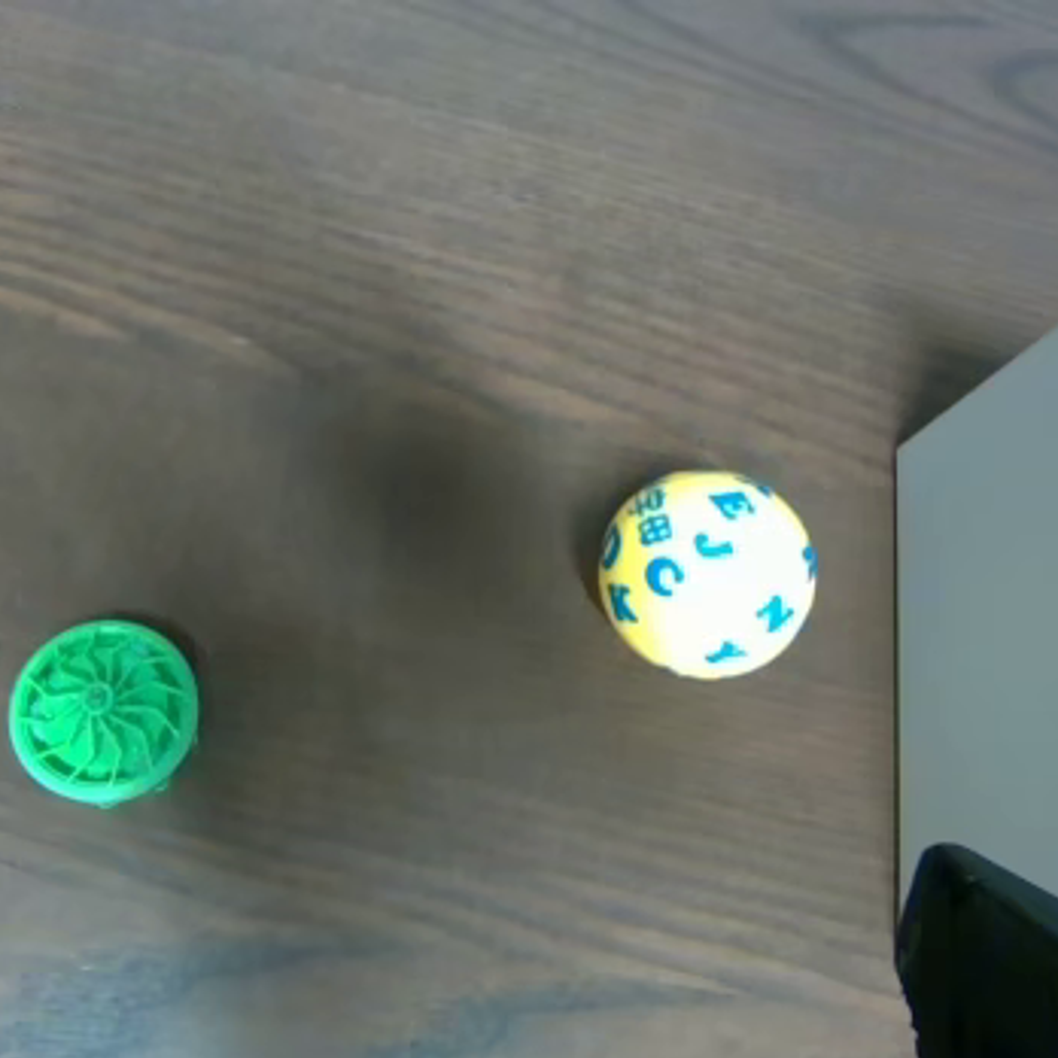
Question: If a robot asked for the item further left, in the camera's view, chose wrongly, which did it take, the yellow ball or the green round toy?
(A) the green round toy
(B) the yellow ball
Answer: (B) the yellow ball

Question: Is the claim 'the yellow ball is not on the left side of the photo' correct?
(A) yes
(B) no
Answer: (A) yes

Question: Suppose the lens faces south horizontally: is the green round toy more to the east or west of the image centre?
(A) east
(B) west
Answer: (A) east

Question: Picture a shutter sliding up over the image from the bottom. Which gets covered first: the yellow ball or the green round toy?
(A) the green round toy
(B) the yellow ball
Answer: (A) the green round toy

